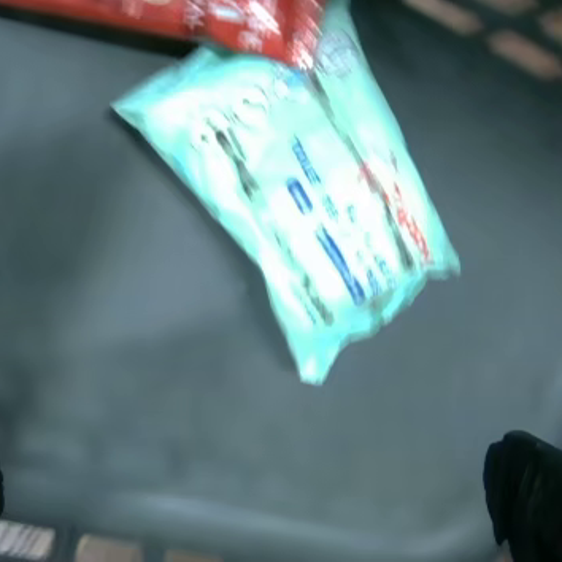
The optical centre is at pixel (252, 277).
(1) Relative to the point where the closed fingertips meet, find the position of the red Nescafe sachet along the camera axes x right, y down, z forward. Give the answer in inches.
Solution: [0.1, -4.2, 2.1]
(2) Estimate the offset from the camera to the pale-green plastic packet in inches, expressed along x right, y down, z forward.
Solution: [0.3, -1.7, 6.5]
